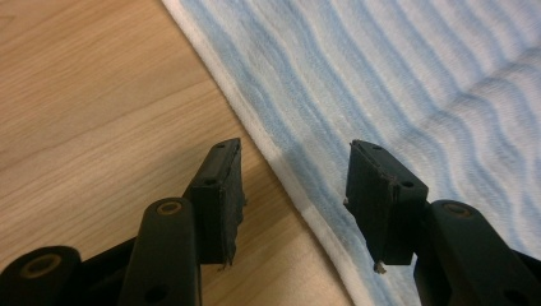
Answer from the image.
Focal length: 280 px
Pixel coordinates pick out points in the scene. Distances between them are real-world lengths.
Point x=519, y=97 lies at a distance from point x=213, y=97 of about one hundred sixty-eight millimetres.
The image puts point x=152, y=218 at a depth of sixty-six millimetres.
Point x=502, y=49 is farther from the camera than point x=272, y=114 by twenty-five millimetres.
The depth of the towel at pixel x=396, y=82 is one hundred forty-five millimetres.
Straight-line distance, point x=502, y=49 to the towel at pixel x=396, y=82: seventy-two millimetres.
Looking at point x=212, y=208 and point x=519, y=97, what sits nearer the lens is point x=212, y=208.
